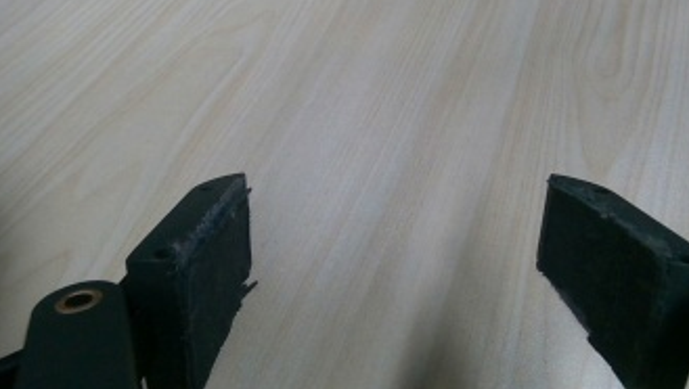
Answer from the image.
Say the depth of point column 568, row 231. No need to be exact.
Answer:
Looking through the camera, point column 568, row 231 is about 91 mm away.
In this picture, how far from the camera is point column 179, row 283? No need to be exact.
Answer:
In camera coordinates, point column 179, row 283 has a depth of 70 mm.
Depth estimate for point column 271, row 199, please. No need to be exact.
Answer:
The z-distance from the camera to point column 271, row 199 is 171 mm.
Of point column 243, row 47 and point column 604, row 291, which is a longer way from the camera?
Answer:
Given point column 243, row 47 and point column 604, row 291, the farther one from the lens is point column 243, row 47.
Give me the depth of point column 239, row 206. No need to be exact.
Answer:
Point column 239, row 206 sits 95 mm from the camera.
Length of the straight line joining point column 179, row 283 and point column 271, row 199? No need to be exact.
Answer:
The actual distance between point column 179, row 283 and point column 271, row 199 is close to 102 mm.
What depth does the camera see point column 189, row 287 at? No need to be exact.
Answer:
The depth of point column 189, row 287 is 72 mm.
